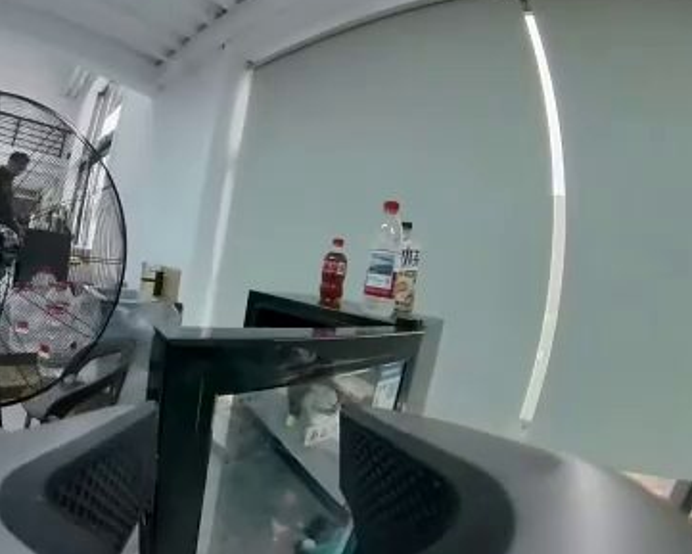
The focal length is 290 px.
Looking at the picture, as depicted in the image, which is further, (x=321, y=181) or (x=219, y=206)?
(x=219, y=206)

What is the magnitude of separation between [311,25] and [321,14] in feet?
0.317

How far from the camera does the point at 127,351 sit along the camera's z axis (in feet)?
3.438

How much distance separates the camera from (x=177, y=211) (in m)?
1.725

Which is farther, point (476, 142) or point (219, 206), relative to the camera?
point (219, 206)

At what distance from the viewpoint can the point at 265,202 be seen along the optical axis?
165.0 cm

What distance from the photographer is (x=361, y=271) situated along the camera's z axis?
135.5 cm

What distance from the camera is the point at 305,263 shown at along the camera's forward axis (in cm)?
149.5

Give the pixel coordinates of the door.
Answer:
[232, 518]

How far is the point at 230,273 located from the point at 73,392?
1.170m

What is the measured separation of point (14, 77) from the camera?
2485 millimetres

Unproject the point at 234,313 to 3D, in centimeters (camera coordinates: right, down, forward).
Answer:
(-67.7, 23.3, 170.0)

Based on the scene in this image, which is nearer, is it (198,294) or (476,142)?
(476,142)

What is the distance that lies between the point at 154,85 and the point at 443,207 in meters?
2.721

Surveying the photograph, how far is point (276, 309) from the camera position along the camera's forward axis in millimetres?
615

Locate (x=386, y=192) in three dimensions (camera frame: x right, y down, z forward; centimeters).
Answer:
(18.9, -37.5, 132.1)

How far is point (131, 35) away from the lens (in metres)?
1.524

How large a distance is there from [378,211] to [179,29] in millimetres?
2200
